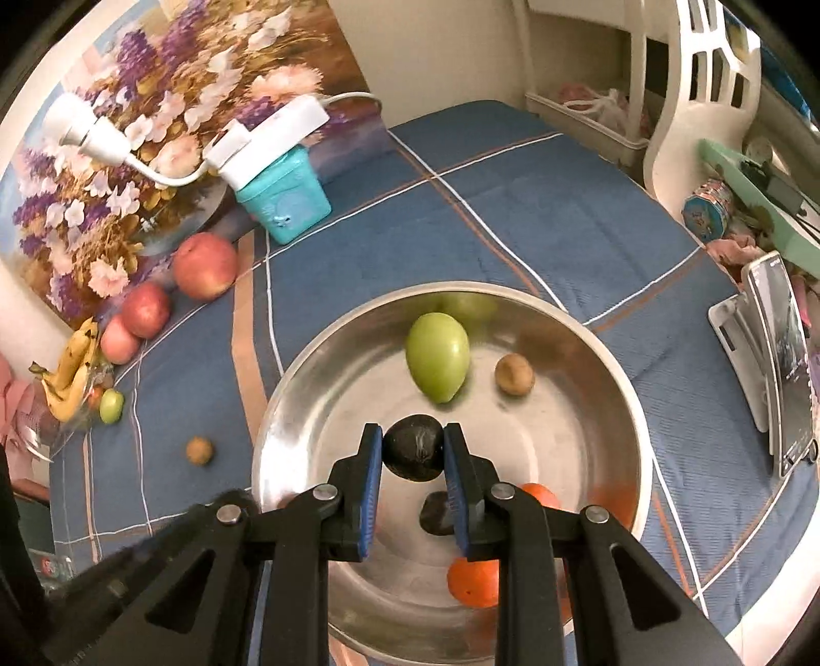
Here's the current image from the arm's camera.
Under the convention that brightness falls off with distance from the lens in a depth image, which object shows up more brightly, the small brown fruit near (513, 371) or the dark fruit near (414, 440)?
The dark fruit

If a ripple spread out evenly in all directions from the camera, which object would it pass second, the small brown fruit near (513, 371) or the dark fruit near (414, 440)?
The small brown fruit

